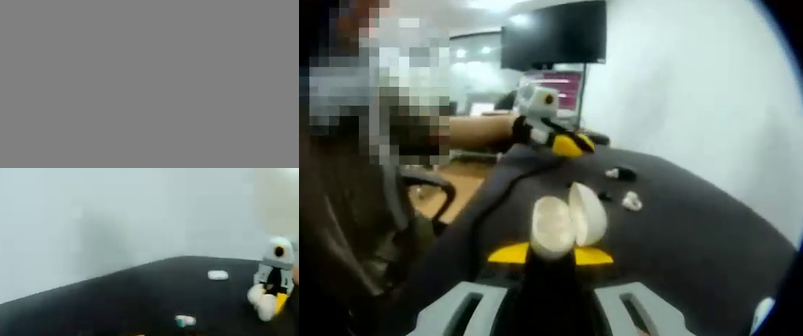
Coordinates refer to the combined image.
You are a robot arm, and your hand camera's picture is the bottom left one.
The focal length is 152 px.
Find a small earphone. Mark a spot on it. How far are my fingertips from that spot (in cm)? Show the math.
Where the fingertips would meet: pixel (164, 326), depth ≈ 12.4 cm
Small earphone: pixel (184, 321), depth ≈ 22.2 cm
Forward = object depth − fingertip depth = 22.2 − 12.4 = 9.8 cm
Right of the fingertips ≈ 2.9 cm
Down from the fingertips ≈ 3.2 cm
Distance = √(forward² + right² + down²) = √(9.8² + 2.9² + 3.2²) = 10.7 cm
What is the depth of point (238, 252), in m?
0.75
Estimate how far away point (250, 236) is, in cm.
68.1
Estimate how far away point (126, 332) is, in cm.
21.0
